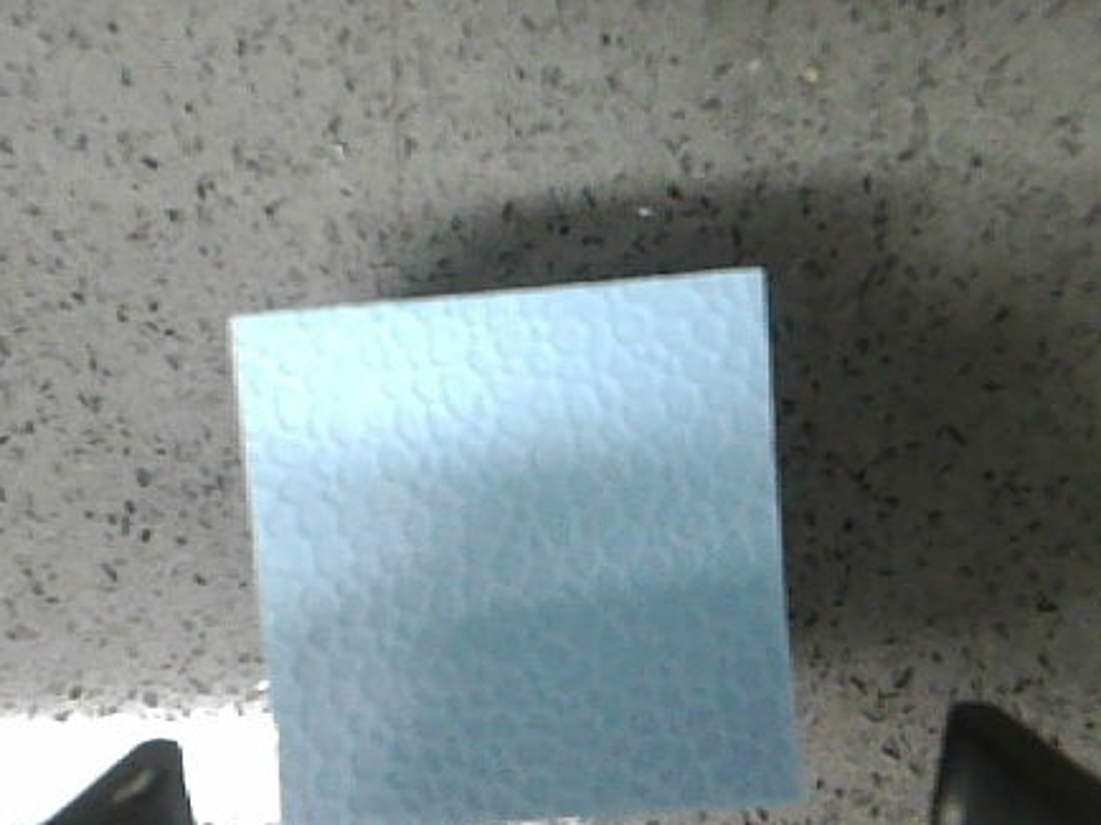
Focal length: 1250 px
Query: For a two-finger grasp, how wide is the pale blue block? Tell me briefly.
Result: Around 2.4 inches across.
Query: Which has the larger distance to the camera, the pale blue block or the table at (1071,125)? Tell me briefly.
Result: That's the table.
Query: Next, the distance between the pale blue block at (518,557) and the table. Tell me briefly.
Result: 4.6 inches
